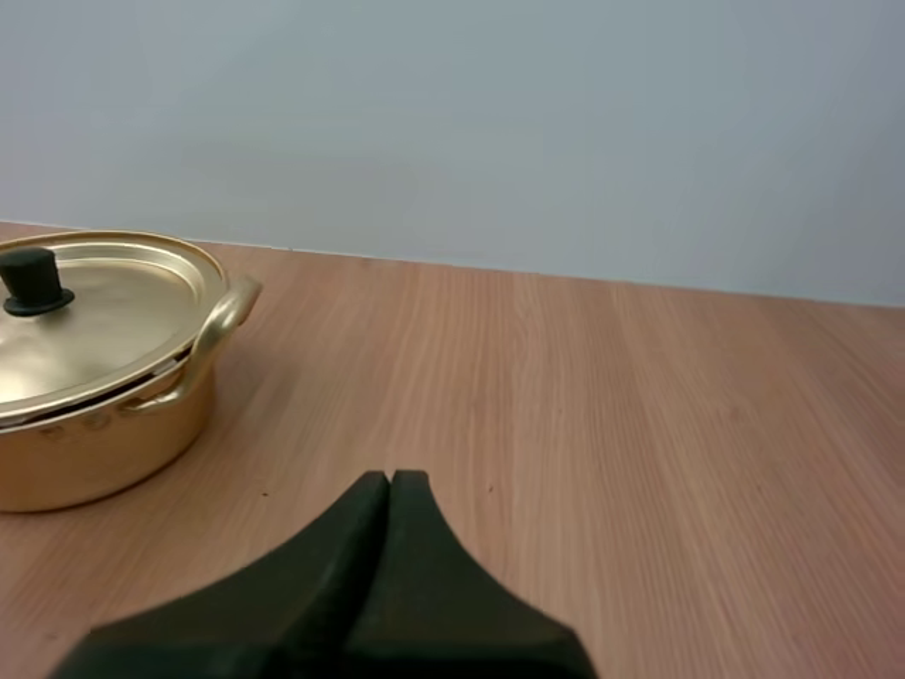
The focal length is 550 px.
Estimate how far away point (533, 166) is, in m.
0.43
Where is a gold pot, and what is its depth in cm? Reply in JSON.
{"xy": [111, 340], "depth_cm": 24.6}
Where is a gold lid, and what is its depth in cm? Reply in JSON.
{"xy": [146, 290], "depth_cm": 28.6}
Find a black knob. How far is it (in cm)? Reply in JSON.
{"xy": [30, 275], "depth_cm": 24.4}
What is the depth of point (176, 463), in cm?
28.1
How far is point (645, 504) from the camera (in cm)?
28.0
